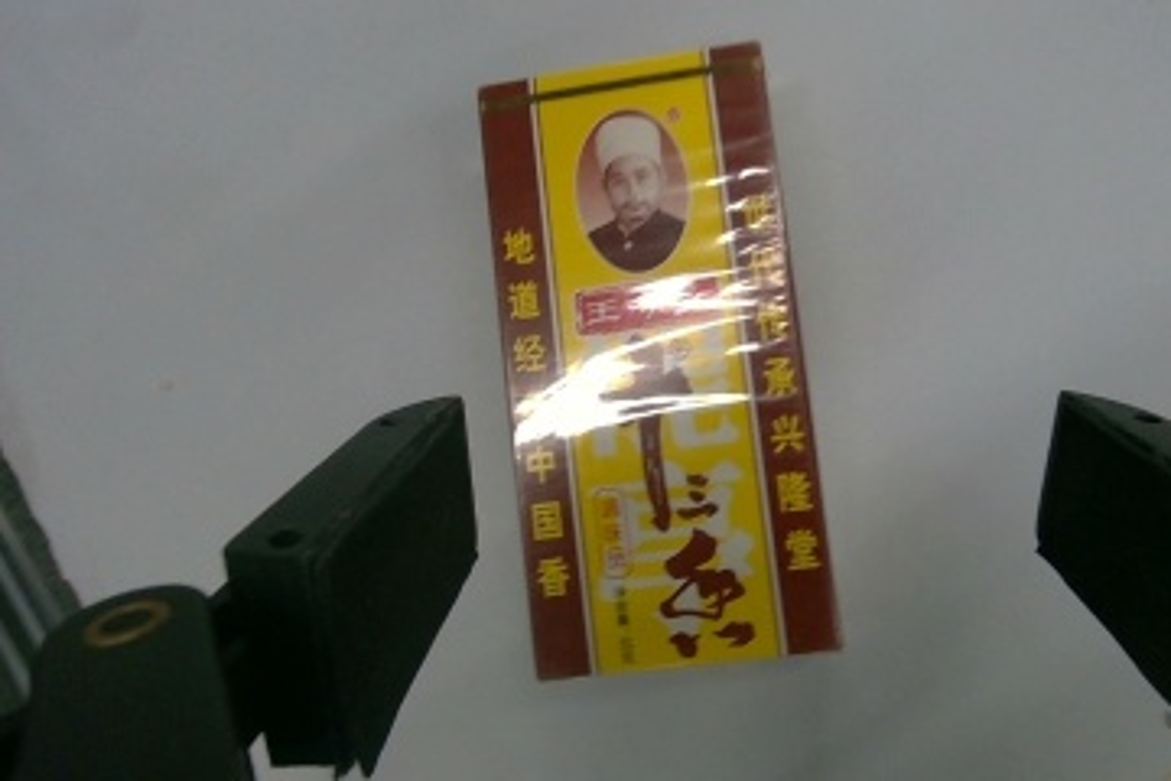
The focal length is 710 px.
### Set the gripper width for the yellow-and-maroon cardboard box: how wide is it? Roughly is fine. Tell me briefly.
About 6 cm across.

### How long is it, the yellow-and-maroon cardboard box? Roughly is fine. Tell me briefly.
I make the yellow-and-maroon cardboard box about 12 cm.

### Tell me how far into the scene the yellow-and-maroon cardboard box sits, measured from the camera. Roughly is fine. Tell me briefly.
Around 14 cm.

